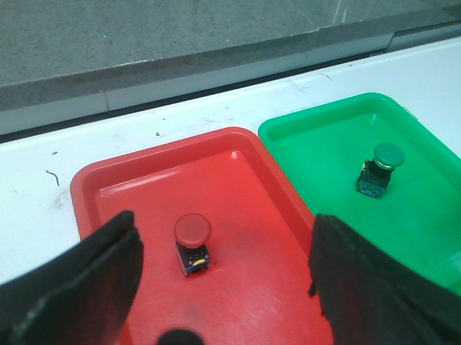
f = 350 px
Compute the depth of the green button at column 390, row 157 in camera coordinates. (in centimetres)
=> about 47.8 cm
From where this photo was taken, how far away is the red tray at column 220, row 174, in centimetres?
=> about 50.3 cm
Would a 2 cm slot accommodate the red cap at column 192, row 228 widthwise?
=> no
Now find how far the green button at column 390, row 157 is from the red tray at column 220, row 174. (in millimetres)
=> about 232 mm
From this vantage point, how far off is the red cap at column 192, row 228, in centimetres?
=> about 35.8 cm
